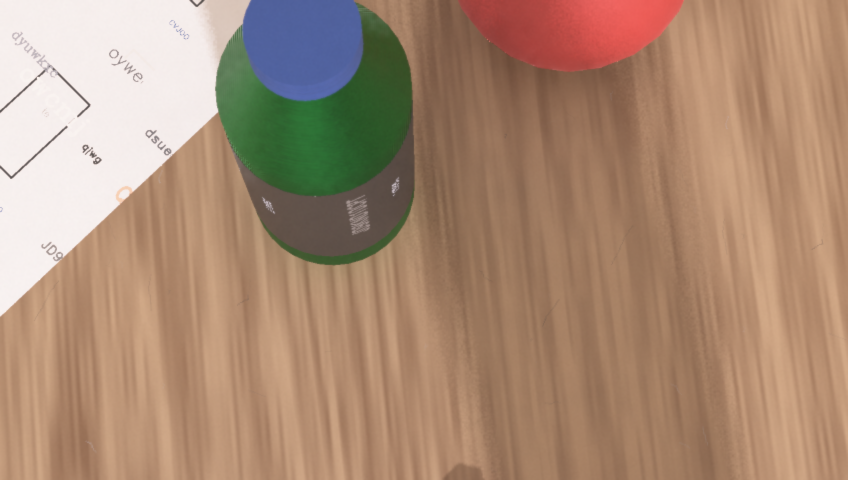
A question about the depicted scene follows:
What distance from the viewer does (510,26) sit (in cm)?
58.7

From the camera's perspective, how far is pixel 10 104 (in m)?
0.635

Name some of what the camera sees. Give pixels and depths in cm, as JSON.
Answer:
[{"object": "bottle", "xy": [320, 125], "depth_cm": 49.3}]

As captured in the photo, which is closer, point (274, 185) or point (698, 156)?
point (274, 185)

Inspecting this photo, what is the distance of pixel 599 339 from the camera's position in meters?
0.617

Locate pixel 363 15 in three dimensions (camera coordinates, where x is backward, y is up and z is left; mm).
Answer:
(-509, 61, 16)

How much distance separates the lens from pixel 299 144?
499 millimetres

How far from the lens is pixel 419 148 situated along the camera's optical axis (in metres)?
0.631

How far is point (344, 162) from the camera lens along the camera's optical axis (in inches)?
19.98

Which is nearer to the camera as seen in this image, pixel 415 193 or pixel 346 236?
pixel 346 236

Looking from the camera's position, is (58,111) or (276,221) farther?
(58,111)

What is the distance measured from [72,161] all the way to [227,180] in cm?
5.3

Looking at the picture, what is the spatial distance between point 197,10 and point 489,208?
12.2 cm

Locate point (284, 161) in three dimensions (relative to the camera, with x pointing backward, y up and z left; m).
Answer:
(-0.506, 0.021, 0.038)

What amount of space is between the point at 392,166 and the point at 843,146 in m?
0.178

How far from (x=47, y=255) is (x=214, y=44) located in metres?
0.091

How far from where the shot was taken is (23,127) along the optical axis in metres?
0.633

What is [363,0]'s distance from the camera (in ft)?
2.109
